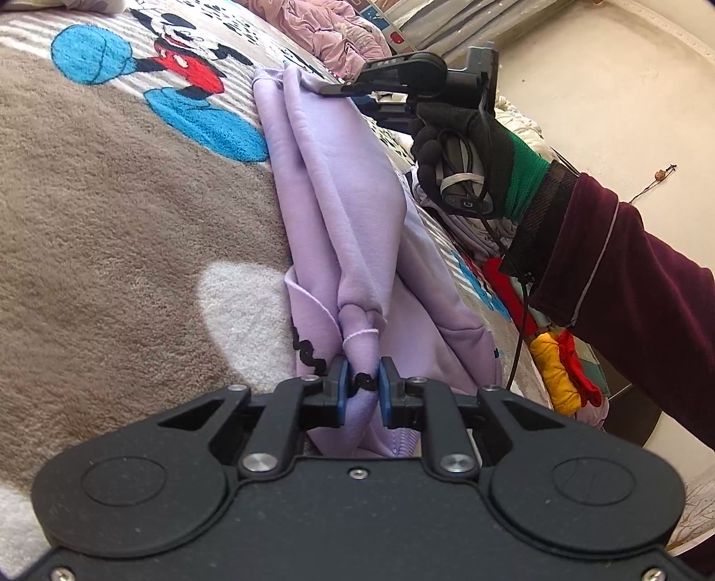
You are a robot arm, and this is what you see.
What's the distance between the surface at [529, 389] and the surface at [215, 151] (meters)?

approximately 0.513 meters

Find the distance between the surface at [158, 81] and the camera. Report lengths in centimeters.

approximately 18.4 centimeters

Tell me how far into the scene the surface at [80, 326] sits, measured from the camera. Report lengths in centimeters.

approximately 7.7 centimeters

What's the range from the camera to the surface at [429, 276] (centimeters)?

approximately 27.5 centimeters

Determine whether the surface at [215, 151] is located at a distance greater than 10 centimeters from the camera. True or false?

true

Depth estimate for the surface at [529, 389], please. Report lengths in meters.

approximately 0.458 meters

